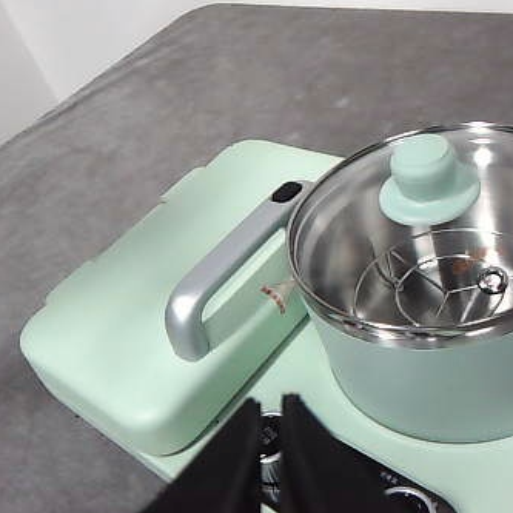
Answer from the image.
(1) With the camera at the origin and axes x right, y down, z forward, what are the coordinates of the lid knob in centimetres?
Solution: (7.7, -3.1, 32.6)
